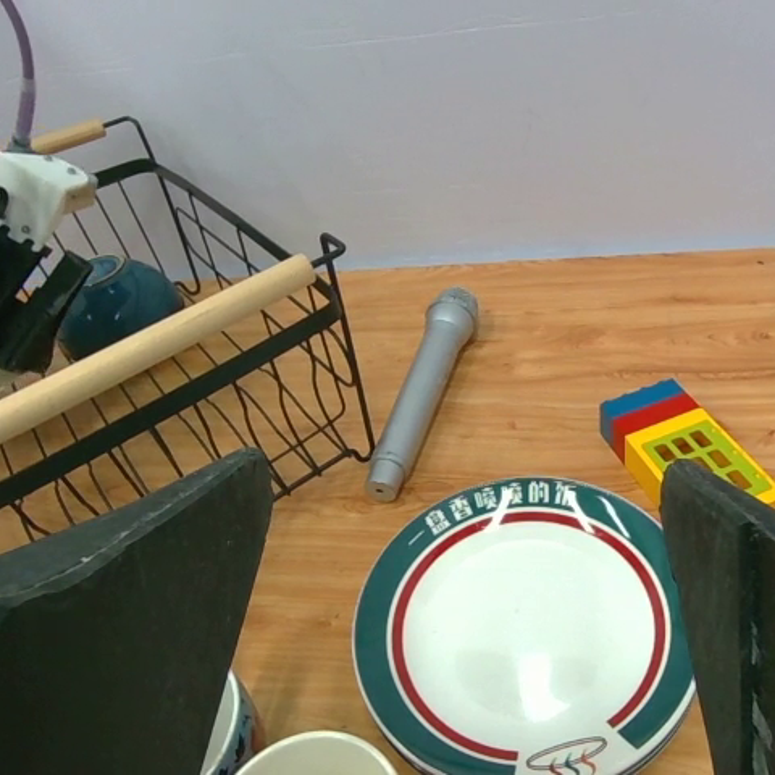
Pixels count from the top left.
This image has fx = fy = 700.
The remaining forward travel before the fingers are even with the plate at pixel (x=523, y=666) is 4.6 centimeters.
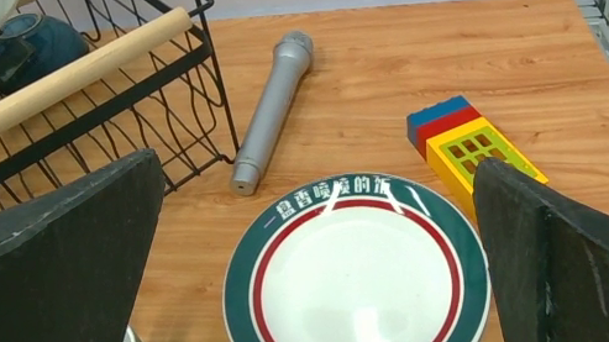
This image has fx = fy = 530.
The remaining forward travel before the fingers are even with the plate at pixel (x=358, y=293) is 6.5 centimeters.
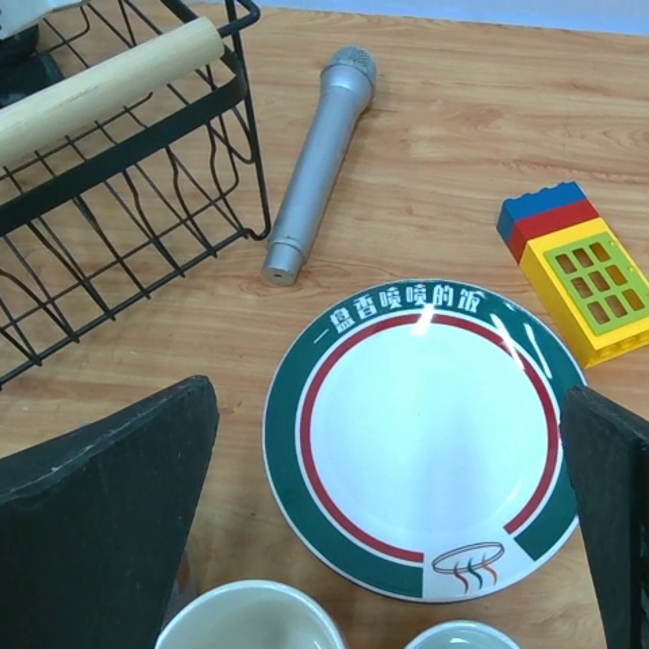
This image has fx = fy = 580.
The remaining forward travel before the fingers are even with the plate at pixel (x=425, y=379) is 13.2 centimeters.
